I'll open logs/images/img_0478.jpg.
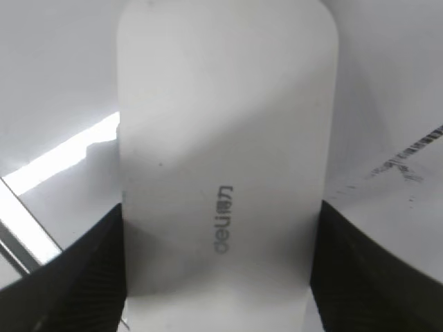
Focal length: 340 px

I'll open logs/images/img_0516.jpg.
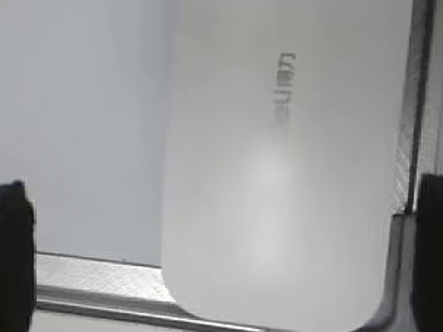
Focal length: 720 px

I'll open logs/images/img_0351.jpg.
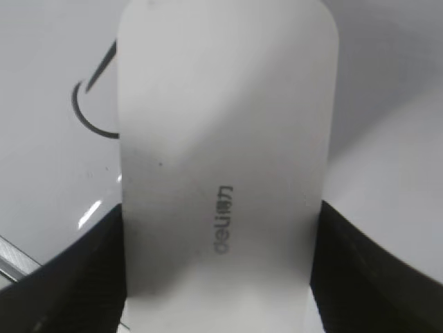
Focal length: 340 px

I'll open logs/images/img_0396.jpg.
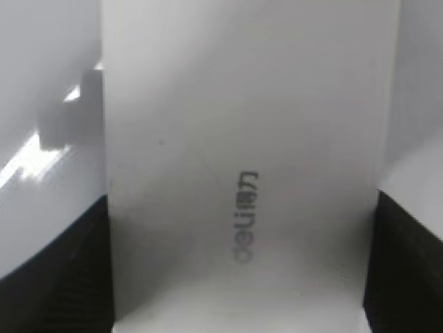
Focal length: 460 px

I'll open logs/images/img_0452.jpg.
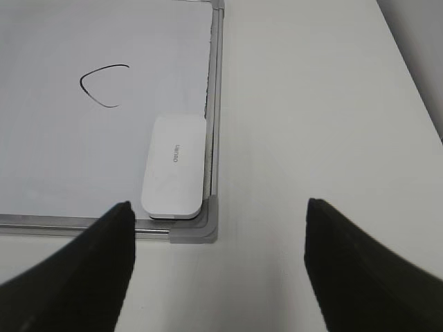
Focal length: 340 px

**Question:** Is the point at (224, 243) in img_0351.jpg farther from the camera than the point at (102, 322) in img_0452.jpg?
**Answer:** yep

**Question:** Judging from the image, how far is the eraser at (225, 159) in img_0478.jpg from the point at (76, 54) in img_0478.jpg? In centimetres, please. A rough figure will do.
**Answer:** around 8 cm

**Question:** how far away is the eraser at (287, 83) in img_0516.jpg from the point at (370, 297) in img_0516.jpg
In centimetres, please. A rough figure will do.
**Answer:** around 6 cm

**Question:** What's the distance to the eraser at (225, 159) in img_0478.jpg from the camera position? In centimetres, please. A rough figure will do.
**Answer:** around 10 cm

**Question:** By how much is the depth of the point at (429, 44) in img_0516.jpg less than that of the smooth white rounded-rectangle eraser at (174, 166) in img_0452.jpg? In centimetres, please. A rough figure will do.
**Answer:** 15 cm

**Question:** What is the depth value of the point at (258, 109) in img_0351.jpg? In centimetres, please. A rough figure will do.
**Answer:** around 10 cm

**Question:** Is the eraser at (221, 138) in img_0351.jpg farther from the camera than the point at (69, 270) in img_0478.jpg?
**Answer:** yep

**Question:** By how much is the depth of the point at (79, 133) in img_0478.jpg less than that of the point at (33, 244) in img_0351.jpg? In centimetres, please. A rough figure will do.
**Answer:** 7 cm

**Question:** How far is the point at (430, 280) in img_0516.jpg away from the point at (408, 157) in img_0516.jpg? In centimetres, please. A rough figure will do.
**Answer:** around 11 cm

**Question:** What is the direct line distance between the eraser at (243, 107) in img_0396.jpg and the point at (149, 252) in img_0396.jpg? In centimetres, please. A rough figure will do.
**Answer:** around 4 cm

